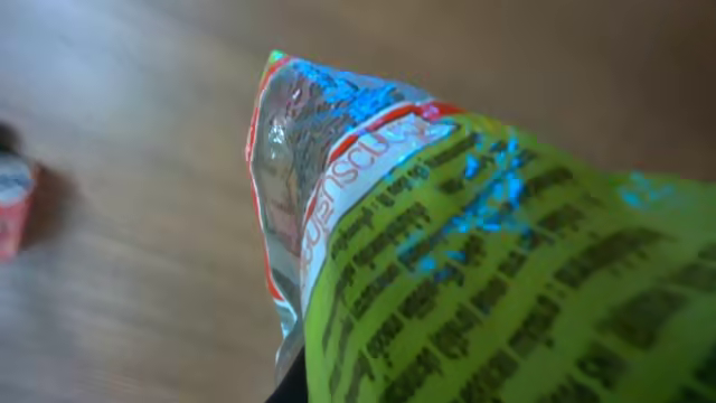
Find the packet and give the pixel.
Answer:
(448, 258)

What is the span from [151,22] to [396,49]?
0.588 feet

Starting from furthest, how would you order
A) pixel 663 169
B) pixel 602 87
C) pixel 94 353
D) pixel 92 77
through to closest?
pixel 663 169
pixel 602 87
pixel 94 353
pixel 92 77

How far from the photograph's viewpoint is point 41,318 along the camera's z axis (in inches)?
10.98

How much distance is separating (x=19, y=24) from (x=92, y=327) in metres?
0.225

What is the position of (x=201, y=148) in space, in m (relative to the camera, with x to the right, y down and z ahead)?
(-0.116, -0.039, 0.275)

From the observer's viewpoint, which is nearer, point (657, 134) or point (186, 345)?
point (186, 345)

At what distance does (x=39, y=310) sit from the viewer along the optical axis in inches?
10.94

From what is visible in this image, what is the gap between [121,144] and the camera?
0.266m

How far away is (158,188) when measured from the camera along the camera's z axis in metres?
0.275

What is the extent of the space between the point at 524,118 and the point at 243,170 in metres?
0.238

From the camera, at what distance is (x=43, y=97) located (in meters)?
0.253

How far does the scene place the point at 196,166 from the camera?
0.277 m

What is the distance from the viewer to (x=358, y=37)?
27.8 centimetres

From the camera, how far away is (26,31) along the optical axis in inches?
9.65

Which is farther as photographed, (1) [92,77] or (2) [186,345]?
(2) [186,345]

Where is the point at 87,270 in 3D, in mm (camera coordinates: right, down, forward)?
(-206, 54, 278)

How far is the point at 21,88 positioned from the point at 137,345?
208mm
